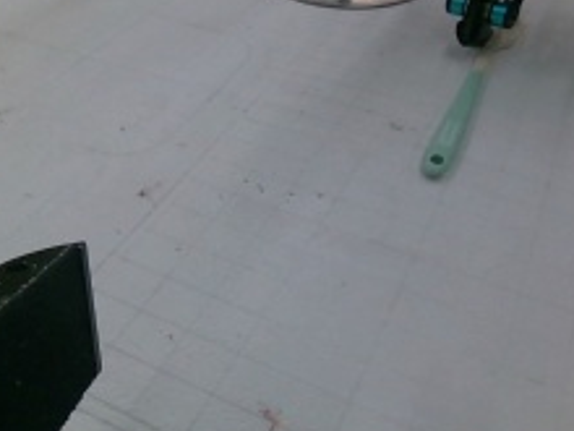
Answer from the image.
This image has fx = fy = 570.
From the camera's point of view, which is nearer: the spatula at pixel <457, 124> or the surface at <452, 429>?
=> The closer one is the surface at <452, 429>.
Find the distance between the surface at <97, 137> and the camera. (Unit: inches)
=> The camera is 12.7 in from the surface at <97, 137>.
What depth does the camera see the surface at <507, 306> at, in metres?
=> 0.235 m from the camera.
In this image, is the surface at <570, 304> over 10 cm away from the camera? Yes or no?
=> yes
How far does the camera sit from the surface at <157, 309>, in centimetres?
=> Its depth is about 23.8 cm.
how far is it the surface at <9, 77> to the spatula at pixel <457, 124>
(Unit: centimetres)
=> Around 28.0 cm.
